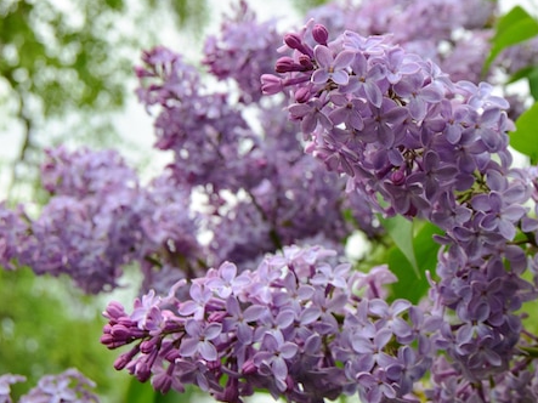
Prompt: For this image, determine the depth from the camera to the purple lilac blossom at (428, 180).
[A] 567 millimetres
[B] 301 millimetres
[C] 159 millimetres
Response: A

